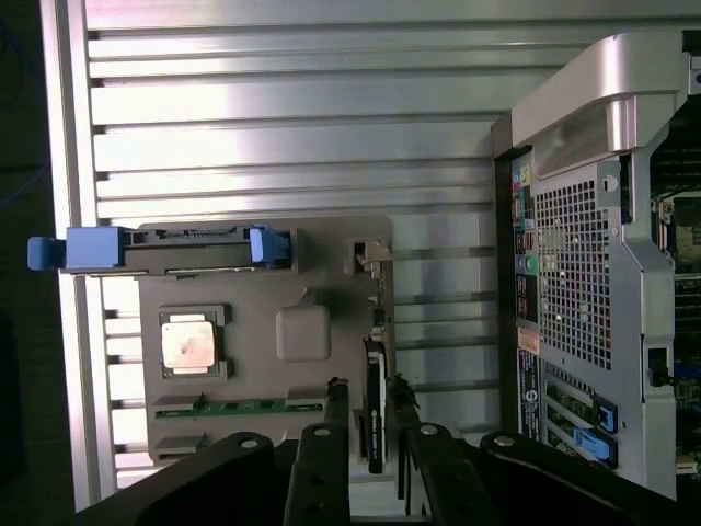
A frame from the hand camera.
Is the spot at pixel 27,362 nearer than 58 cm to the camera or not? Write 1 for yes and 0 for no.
0

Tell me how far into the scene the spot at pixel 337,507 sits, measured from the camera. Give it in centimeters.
Around 7.3 cm.

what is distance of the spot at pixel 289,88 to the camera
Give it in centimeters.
36.9 cm, roughly.

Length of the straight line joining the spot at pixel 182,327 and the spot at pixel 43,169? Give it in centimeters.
About 111.6 cm, straight-line.

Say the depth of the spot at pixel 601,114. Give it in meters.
Somewhere near 0.230 m.

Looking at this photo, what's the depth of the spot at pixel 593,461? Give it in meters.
0.257 m, roughly.

